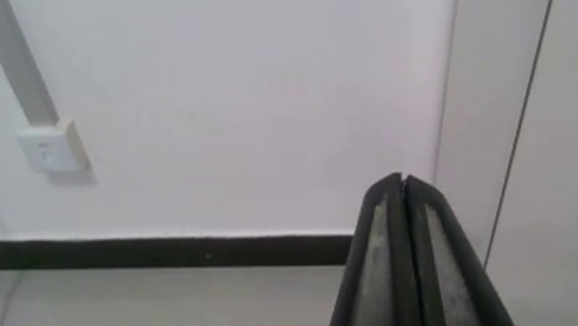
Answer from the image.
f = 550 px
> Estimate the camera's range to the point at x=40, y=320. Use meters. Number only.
0.960
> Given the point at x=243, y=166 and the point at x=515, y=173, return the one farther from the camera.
point at x=243, y=166
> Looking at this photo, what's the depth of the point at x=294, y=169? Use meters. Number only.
0.893
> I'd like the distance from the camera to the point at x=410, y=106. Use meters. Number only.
0.814
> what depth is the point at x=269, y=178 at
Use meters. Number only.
0.904
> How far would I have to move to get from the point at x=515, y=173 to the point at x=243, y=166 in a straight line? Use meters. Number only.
0.476
